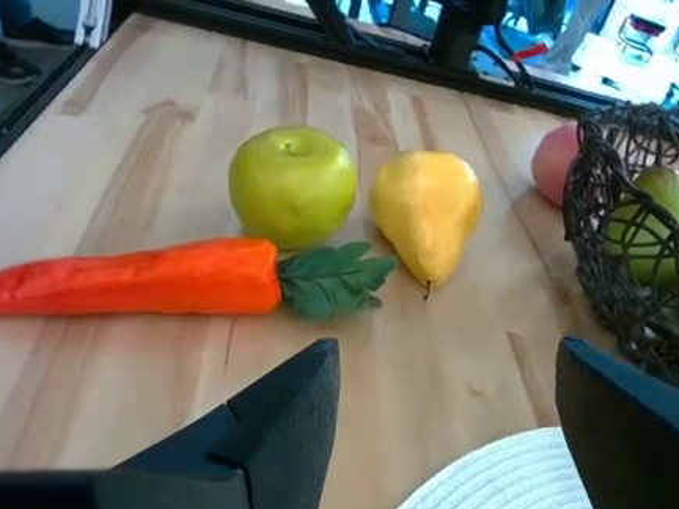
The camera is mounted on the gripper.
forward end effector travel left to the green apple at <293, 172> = 20.0 cm
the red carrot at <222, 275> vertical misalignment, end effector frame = Down 2.9 cm
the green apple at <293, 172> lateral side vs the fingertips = Left
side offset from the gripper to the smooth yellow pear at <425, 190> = Left 0.3 cm
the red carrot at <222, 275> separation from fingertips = 18.1 cm
